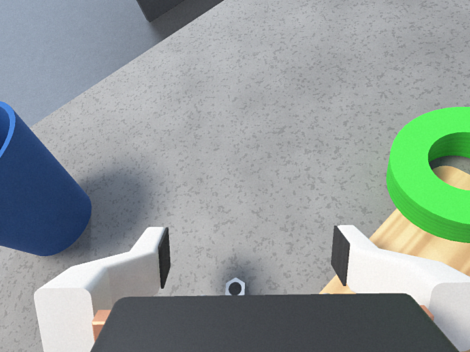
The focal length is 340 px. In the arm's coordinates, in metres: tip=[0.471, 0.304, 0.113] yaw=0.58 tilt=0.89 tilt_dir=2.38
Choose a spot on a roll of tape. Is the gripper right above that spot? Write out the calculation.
Roll of tape: pixel (420, 182)
Spot straight below the gripper: (264, 267)
Gap right in the picture ≈ 0.076 m
Gap up in the picture ≈ 0.023 m
Picture right, in the arm's axes = (cos(yaw), sin(yaw)) = (cos(0.58), sin(0.58)) = (0.836, 0.548)
Picture up, in the arm's axes = (-sin(yaw), cos(yaw)) = (-0.548, 0.836)
Move = gap right · picture right + gap up · picture up = 0.076 · (0.836, 0.548) + 0.023 · (-0.548, 0.836) = (0.051, 0.061) m
New position = tip + move = (0.471, 0.304) + (0.051, 0.061) = (0.522, 0.365) m
Length of the move = √(0.051² + 0.061²) = 0.080 m
Lined up (within 0.02 m)? 0.080 ≥ 0.02, so no
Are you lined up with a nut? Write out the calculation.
Nut: pixel (234, 283)
Spot straight below the gripper: (264, 267)
Gap right in the picture ≈ -0.016 m
Gap up in the picture ≈ -0.008 m
Picture right, in the arm's axes = (cos(yaw), sin(yaw)) = (cos(0.58), sin(0.58)) = (0.836, 0.548)
Picture up, in the arm's axes = (-sin(yaw), cos(yaw)) = (-0.548, 0.836)
Move = gap right · picture right + gap up · picture up = -0.016 · (0.836, 0.548) + (-0.008) · (-0.548, 0.836) = (-0.009, -0.015) m
New position = tip + move = (0.471, 0.304) + (-0.009, -0.015) = (0.462, 0.289) m
Length of the move = √((-0.009)² + (-0.015)²) = 0.017 m
Lined up (within 0.02 m)? 0.017 < 0.02, so yes
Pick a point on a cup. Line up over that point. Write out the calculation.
Cup: pixel (36, 193)
Spot straight below the gripper: (264, 267)
Gap right in the picture ≈ -0.108 m
Gap up in the picture ≈ 0.035 m
Picture right, in the arm's axes = (cos(yaw), sin(yaw)) = (cos(0.58), sin(0.58)) = (0.836, 0.548)
Picture up, in the arm's axes = (-sin(yaw), cos(yaw)) = (-0.548, 0.836)
Move = gap right · picture right + gap up · picture up = -0.108 · (0.836, 0.548) + 0.035 · (-0.548, 0.836) = (-0.109, -0.030) m
New position = tip + move = (0.471, 0.304) + (-0.109, -0.030) = (0.362, 0.274) m
Length of the move = √((-0.109)² + (-0.030)²) = 0.113 m
Already lined up (within 0.02 m)? 0.113 ≥ 0.02, so no
